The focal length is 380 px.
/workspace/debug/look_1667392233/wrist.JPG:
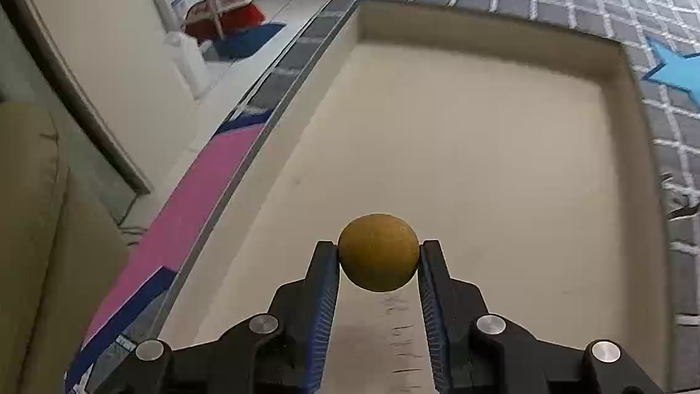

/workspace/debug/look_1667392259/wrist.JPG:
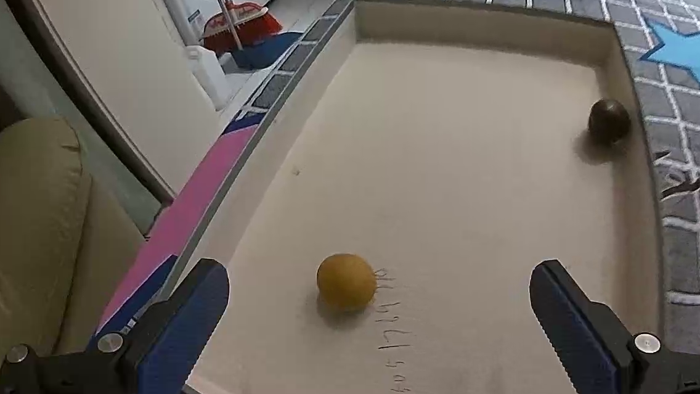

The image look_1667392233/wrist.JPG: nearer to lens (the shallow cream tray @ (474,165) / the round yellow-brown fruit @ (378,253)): round yellow-brown fruit
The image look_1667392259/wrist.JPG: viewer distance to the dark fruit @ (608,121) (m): 0.186
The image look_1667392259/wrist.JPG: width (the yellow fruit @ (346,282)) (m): 0.026
